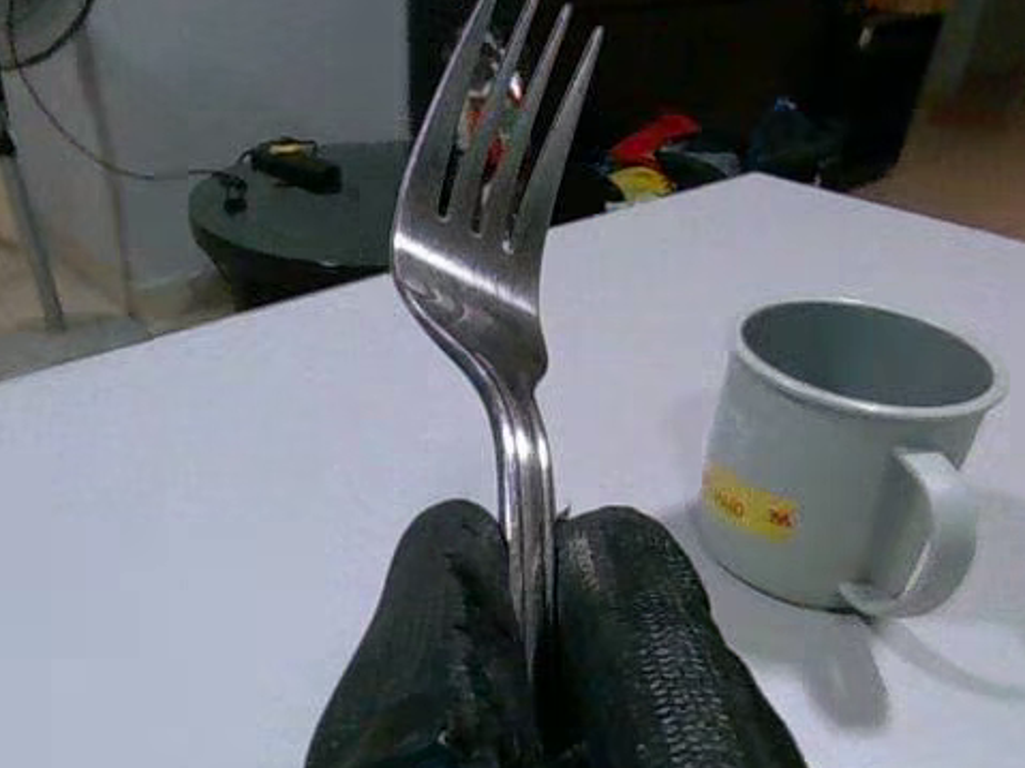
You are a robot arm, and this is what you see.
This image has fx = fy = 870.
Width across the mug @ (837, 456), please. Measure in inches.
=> 3.2 in
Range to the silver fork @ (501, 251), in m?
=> 0.125 m
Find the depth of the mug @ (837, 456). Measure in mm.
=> 267 mm
